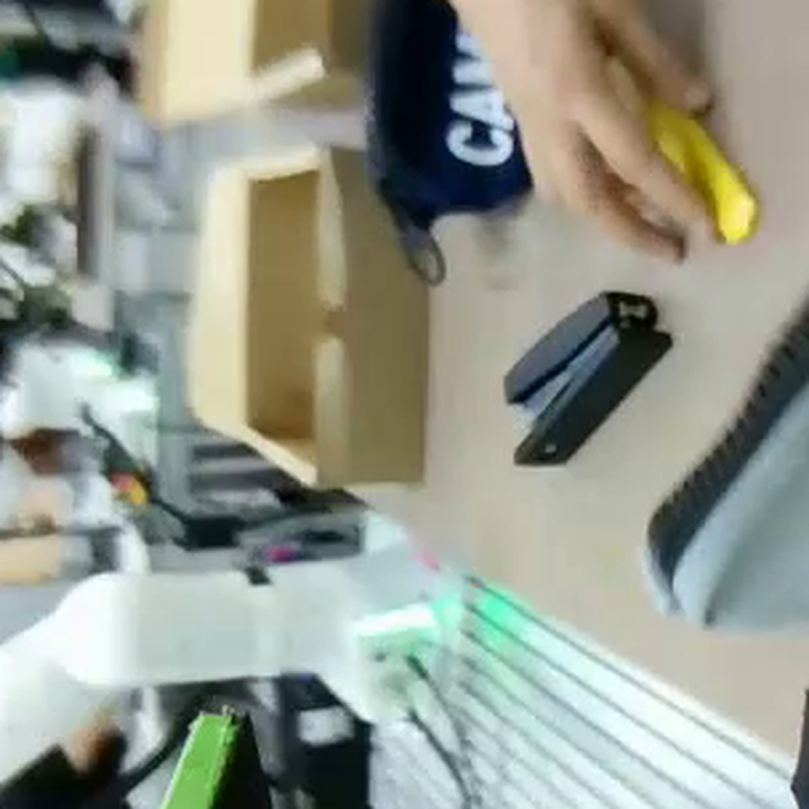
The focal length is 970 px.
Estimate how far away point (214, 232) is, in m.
0.874
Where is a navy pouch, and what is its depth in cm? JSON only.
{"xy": [445, 153], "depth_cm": 55.0}
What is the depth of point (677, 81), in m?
0.411
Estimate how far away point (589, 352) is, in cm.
48.0
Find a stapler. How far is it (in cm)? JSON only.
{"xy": [605, 347], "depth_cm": 46.4}
